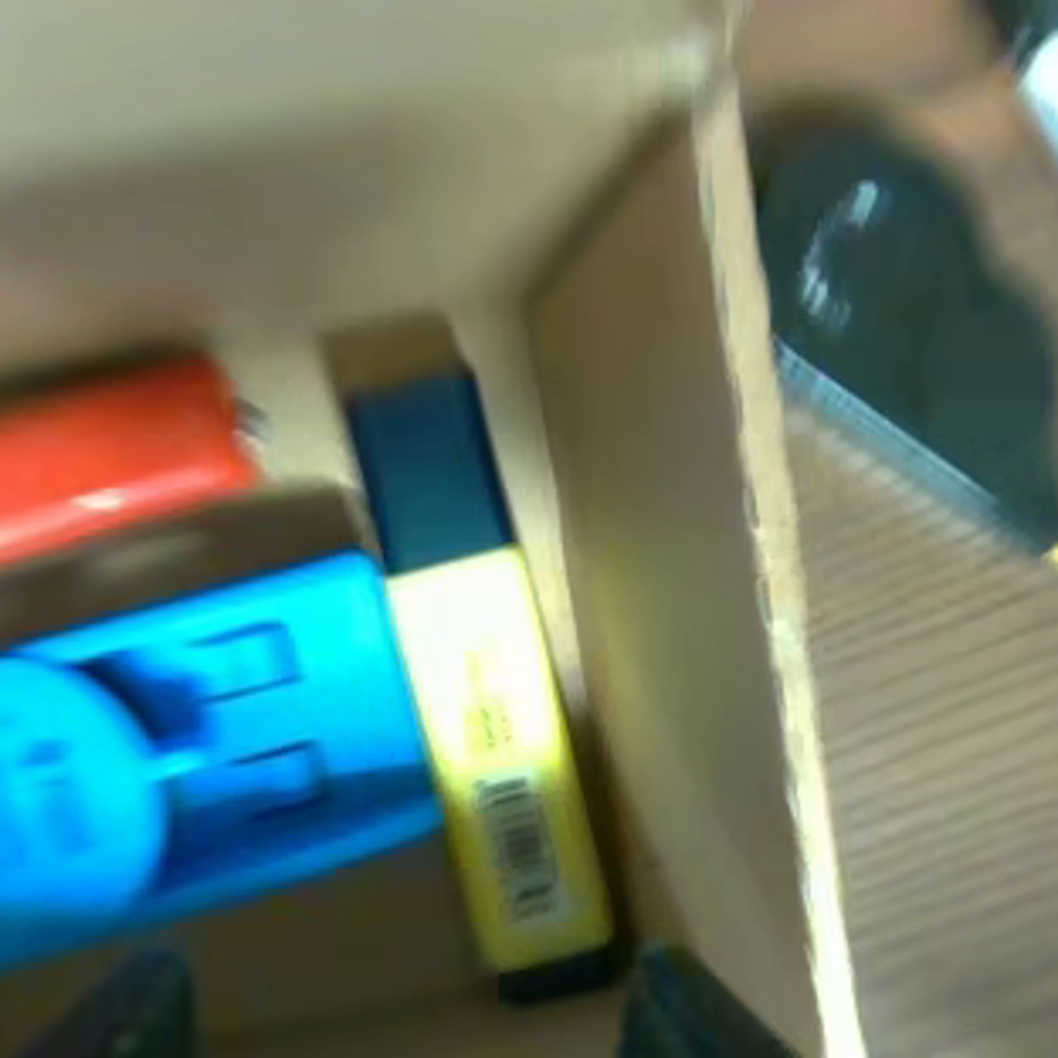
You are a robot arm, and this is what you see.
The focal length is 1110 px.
In distance from the camera, the box at column 310, row 171 compared with the lid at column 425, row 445 is closer.
The direction the box at column 310, row 171 must move sideways to be horizontally centred in the image is right.
Vertical direction in the photo, the box at column 310, row 171 to the lid: down.
